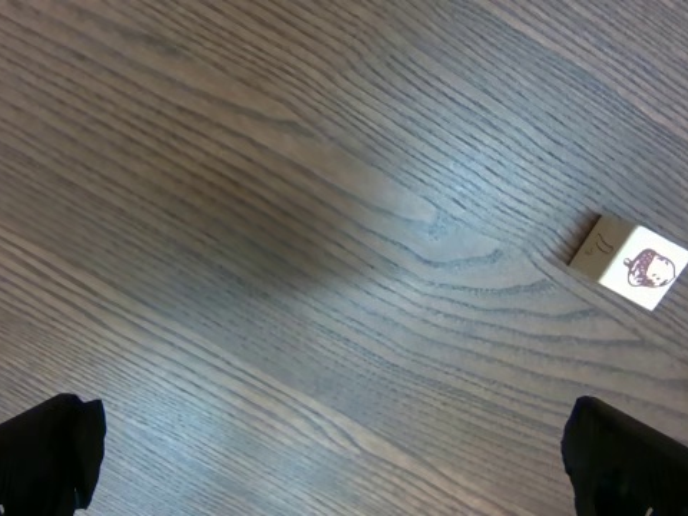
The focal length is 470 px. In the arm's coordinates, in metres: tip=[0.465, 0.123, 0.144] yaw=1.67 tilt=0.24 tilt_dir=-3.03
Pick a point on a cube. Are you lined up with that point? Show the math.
Cube: at (627, 257)
Spot straight below the gripper: (315, 264)
Offset right in the image ≈ 0.139 m
Offset up in the image ≈ 0.011 m
Image right, in the arm's axes = (cos(yaw), sin(yaw)) = (cos(1.67), sin(1.67)) = (-0.099, 0.995)
Image up, in the arm's axes = (-sin(yaw), cos(yaw)) = (-0.995, -0.099)
Move = offset right * image right + offset up * image up = 0.139 * (-0.099, 0.995) + 0.011 * (-0.995, -0.099) = (-0.025, 0.137) m
Goal = tip + move = (0.465, 0.123) + (-0.025, 0.137) = (0.440, 0.260) m
Length of the move = sqrt((-0.025)^2 + 0.137^2) = 0.139 m
Lined up (within 0.02 m)? 0.139 >= 0.02, so no
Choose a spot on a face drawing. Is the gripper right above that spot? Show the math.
Face drawing: at (652, 273)
Spot straight below the gripper: (315, 264)
Offset right in the image ≈ 0.151 m
Offset up in the image ≈ 0.004 m
Image right, in the arm's axes = (cos(yaw), sin(yaw)) = (cos(1.67), sin(1.67)) = (-0.099, 0.995)
Image up, in the arm's axes = (-sin(yaw), cos(yaw)) = (-0.995, -0.099)
Move = offset right * image right + offset up * image up = 0.151 * (-0.099, 0.995) + 0.004 * (-0.995, -0.099) = (-0.019, 0.150) m
Goal = tip + move = (0.465, 0.123) + (-0.019, 0.150) = (0.446, 0.273) m
Length of the move = sqrt((-0.019)^2 + 0.150^2) = 0.151 m
Lined up (within 0.02 m)? 0.151 >= 0.02, so no
